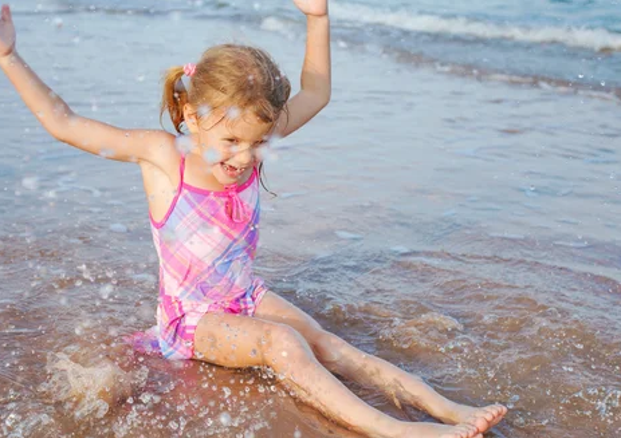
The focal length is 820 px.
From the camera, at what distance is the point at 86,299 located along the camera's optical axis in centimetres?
352

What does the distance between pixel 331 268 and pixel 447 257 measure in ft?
1.91

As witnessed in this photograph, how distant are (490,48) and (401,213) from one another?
7.52 meters

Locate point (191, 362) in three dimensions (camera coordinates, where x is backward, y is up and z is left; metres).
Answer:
(-3.04, -0.54, 0.45)

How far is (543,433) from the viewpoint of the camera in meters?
2.58

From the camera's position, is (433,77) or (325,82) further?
(433,77)

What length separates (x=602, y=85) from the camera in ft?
28.4

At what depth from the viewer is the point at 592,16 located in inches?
601

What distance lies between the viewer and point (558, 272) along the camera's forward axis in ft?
12.6

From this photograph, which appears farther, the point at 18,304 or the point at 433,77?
the point at 433,77

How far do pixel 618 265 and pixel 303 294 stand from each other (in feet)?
5.02

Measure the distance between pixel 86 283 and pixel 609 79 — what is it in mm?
7077

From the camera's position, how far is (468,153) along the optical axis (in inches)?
234

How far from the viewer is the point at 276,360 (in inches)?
109

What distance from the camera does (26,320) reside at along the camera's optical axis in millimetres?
3281

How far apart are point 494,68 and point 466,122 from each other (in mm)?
3176

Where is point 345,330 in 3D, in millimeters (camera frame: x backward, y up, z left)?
(-3341, -455, -142)

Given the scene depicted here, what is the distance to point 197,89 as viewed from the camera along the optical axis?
2875mm

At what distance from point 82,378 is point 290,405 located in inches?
27.4

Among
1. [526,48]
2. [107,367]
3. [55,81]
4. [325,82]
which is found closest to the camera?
[107,367]

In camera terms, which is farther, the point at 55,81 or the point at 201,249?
the point at 55,81

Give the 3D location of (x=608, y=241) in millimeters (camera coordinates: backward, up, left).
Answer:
(-4251, -118, -1543)

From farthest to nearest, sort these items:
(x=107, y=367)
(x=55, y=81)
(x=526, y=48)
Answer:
1. (x=526, y=48)
2. (x=55, y=81)
3. (x=107, y=367)
